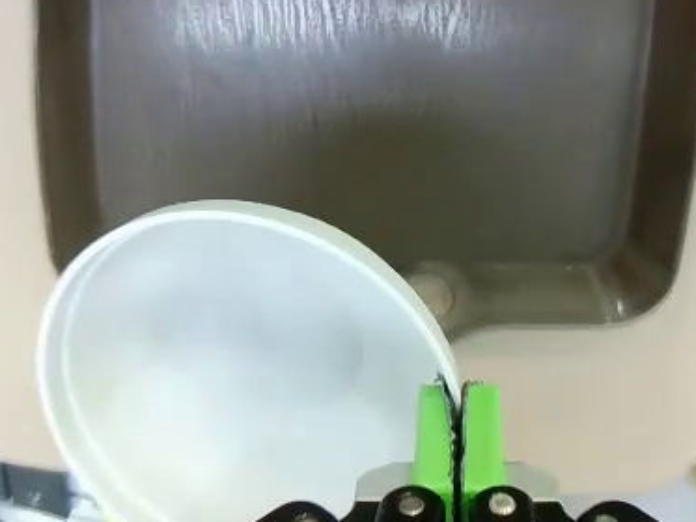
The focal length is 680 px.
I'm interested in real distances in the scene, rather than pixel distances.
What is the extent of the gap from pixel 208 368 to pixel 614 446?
0.253 m

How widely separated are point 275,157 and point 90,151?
0.292ft

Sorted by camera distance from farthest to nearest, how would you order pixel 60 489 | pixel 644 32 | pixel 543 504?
pixel 60 489
pixel 644 32
pixel 543 504

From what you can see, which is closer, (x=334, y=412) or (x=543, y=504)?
(x=543, y=504)

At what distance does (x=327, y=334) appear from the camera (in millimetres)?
176

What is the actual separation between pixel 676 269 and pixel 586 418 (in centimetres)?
10.4

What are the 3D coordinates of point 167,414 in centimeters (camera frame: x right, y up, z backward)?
(-5.6, -4.6, -19.8)

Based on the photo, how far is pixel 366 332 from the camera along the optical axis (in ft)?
0.560

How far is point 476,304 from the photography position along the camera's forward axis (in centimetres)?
30.1

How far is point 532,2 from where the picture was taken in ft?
0.862

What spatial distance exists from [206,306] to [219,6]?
0.152 meters

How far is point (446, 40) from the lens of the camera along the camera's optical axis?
27.1cm

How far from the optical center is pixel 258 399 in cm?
19.3

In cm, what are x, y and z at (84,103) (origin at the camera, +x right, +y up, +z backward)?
(-12.2, 7.0, -28.9)

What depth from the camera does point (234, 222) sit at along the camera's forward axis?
16.0 centimetres

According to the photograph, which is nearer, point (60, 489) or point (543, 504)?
point (543, 504)

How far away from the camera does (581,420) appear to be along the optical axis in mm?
341

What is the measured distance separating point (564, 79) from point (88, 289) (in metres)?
0.209

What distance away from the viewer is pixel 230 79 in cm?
28.5

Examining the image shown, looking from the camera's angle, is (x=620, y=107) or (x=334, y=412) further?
(x=620, y=107)

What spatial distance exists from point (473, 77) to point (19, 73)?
0.212 metres

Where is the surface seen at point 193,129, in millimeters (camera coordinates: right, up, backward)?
(-70, 58, -294)

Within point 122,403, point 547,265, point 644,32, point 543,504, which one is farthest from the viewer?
point 547,265
